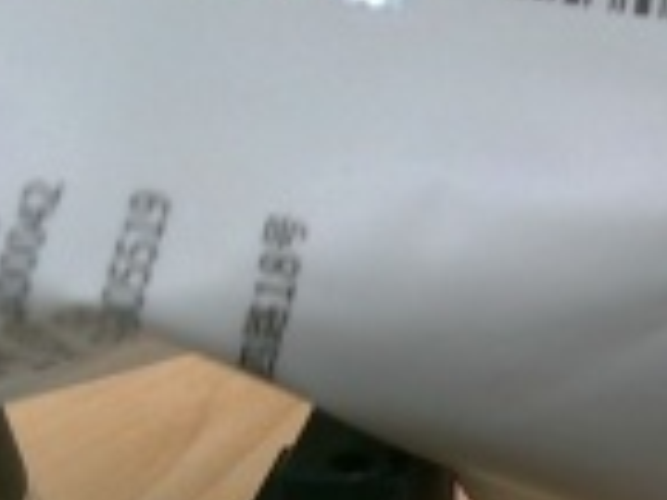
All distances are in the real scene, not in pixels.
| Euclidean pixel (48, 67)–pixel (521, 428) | 4.0cm |
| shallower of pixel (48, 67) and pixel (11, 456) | pixel (48, 67) |
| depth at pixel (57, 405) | 27.4cm |
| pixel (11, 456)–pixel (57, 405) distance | 16.7cm |
